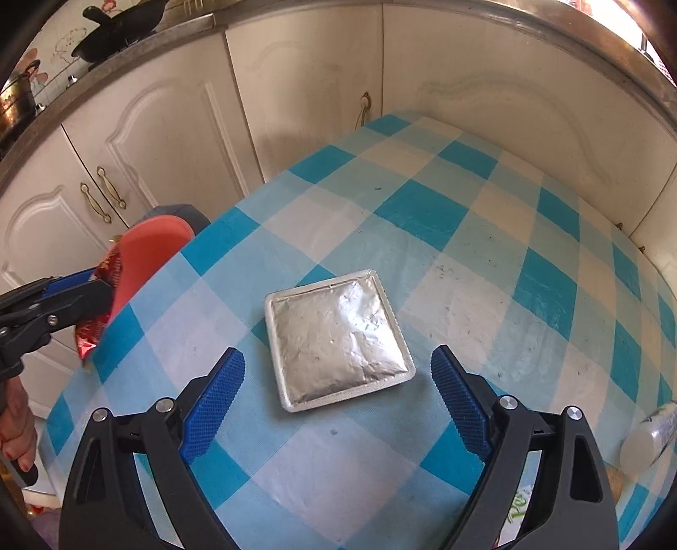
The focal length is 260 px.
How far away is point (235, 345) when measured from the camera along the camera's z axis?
0.131 metres

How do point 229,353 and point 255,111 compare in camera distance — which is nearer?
point 229,353

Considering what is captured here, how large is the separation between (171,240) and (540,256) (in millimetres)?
453

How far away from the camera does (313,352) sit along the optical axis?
0.119 m

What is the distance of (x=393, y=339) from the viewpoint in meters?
0.120

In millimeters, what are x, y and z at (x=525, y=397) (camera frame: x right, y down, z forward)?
(102, 65, 106)

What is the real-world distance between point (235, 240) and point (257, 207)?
0.034 metres

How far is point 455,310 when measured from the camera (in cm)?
13.8

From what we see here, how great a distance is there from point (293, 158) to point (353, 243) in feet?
1.654

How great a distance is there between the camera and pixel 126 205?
0.443 meters

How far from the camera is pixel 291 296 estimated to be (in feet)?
0.443

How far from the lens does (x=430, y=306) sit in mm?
140

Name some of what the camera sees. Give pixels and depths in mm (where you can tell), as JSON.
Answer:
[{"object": "flat silver foil pouch", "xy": [339, 339], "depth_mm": 122}, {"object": "clear plastic bottle", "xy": [652, 436]}, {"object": "checked tablecloth", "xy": [487, 237], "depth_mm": 166}]

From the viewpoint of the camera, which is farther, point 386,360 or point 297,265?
point 297,265

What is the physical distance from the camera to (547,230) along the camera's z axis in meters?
0.170

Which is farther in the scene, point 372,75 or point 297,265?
point 372,75

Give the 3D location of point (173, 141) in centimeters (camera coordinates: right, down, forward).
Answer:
(-39.1, -32.8, 45.4)

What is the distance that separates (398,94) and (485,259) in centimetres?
28.0
